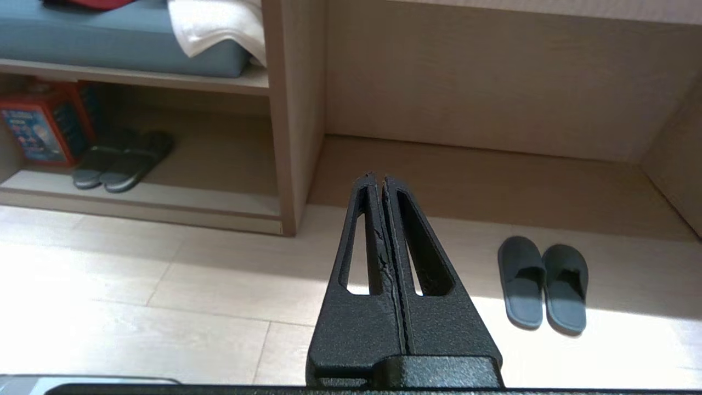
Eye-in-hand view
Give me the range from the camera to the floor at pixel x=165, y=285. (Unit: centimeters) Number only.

84.0

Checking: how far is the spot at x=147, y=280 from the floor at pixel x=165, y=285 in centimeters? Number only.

4.8

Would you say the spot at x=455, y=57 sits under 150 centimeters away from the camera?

yes

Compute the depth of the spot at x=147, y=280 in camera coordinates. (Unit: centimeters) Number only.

84.5

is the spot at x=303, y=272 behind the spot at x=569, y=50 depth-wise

no

